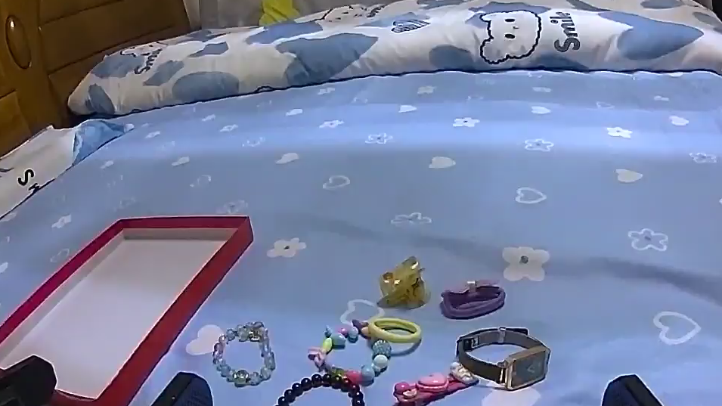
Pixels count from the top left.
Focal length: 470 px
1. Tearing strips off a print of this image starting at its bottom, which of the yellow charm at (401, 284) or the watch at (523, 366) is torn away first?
the watch
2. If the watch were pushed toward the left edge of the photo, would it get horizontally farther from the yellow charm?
no
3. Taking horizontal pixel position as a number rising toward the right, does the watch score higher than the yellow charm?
yes
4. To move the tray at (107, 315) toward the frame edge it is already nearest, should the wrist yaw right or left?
right
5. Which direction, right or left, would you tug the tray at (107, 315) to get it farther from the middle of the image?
left
